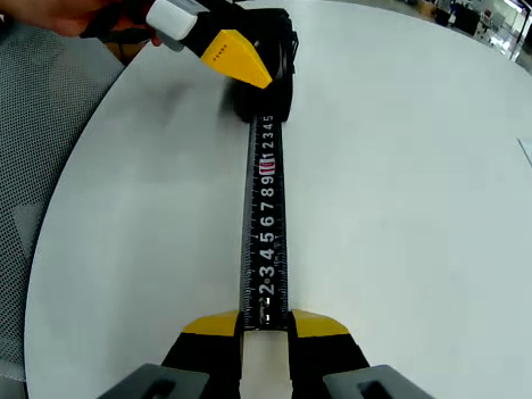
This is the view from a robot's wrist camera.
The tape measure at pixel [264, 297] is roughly 2 centimetres across.
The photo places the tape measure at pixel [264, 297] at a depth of 11 centimetres.
